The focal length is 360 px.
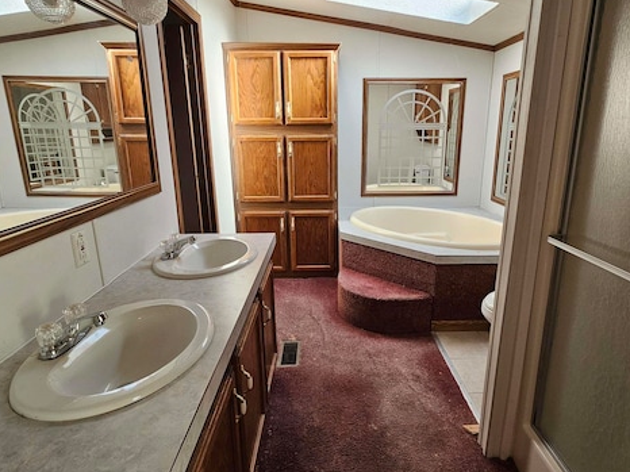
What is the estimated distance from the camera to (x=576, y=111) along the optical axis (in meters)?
1.09

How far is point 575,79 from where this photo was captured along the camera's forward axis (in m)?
1.08

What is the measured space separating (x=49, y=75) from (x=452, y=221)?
10.8ft

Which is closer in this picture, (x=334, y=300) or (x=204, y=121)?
(x=204, y=121)

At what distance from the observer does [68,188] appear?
1.17m

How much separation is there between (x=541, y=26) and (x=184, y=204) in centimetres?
211

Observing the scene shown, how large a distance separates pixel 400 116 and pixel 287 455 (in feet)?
10.0

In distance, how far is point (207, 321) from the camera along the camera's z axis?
104cm

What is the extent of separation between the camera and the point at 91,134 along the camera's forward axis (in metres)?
1.27

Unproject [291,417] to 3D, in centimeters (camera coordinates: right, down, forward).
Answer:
(-11, 89, 183)

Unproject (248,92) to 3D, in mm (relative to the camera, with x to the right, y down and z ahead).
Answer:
(-553, -1216, 2983)

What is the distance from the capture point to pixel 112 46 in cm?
136

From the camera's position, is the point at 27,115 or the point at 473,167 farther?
the point at 473,167

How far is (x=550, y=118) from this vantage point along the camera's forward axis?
44.5 inches

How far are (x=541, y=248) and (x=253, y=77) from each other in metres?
2.56

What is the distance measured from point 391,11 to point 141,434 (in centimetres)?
319

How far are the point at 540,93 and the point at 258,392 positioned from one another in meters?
1.60

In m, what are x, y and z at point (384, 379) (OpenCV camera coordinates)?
(0.41, 0.82, 2.08)

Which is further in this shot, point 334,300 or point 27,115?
point 334,300

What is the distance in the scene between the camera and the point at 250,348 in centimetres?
138

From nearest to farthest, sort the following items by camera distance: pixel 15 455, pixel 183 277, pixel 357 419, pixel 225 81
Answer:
pixel 15 455, pixel 183 277, pixel 357 419, pixel 225 81

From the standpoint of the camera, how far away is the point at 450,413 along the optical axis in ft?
5.97

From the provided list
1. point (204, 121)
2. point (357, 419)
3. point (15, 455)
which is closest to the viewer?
point (15, 455)
